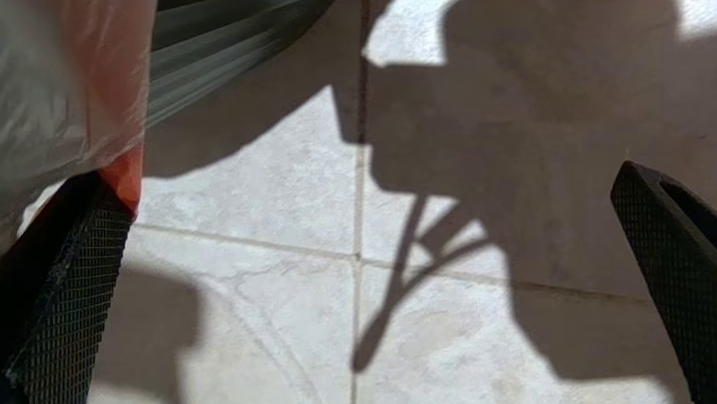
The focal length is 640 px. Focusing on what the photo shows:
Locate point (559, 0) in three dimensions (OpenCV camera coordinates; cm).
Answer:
(7.4, -7.6, 24.4)

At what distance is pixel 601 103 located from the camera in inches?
9.99

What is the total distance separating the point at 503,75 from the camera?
260 millimetres

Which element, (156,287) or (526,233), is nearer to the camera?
(526,233)

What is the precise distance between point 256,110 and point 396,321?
12.1cm

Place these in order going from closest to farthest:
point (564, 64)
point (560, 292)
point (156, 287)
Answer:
point (564, 64), point (560, 292), point (156, 287)

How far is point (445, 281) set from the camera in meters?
0.299

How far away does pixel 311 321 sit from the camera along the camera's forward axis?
0.327 m

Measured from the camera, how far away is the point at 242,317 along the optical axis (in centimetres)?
33.7

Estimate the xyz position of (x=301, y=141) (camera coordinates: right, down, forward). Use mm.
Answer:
(-27, -28, 294)

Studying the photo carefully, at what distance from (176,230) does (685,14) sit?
0.809 ft

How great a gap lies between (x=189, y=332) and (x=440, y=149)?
0.176m

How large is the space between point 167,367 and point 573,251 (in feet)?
0.762

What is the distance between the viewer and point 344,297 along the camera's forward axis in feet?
1.038

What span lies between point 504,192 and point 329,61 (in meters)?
0.094

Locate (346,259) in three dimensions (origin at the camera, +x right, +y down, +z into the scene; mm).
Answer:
(-7, 27, 309)

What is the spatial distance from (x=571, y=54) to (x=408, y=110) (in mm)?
68

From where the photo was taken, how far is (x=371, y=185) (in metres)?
0.292

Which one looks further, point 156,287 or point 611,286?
point 156,287

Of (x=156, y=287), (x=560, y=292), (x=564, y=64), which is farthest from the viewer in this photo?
(x=156, y=287)

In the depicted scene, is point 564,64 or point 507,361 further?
point 507,361

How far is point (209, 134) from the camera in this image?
0.305 metres

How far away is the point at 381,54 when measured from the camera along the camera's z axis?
0.270 meters
